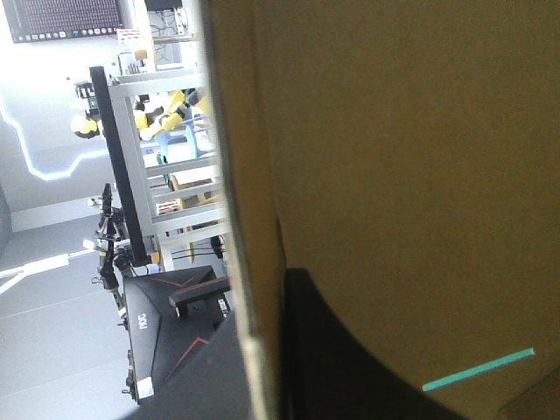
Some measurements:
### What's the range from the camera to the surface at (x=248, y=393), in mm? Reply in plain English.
The z-distance from the camera to the surface at (x=248, y=393) is 65 mm.

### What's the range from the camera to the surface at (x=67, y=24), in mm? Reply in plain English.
The z-distance from the camera to the surface at (x=67, y=24) is 3898 mm.

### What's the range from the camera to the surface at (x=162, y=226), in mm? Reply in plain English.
The z-distance from the camera to the surface at (x=162, y=226) is 1573 mm.

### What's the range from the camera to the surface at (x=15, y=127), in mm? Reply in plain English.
The z-distance from the camera to the surface at (x=15, y=127) is 3777 mm.

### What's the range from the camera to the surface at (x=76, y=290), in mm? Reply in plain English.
The z-distance from the camera to the surface at (x=76, y=290) is 2967 mm.

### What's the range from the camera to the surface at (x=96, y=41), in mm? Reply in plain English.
The z-distance from the camera to the surface at (x=96, y=41) is 3931 mm.

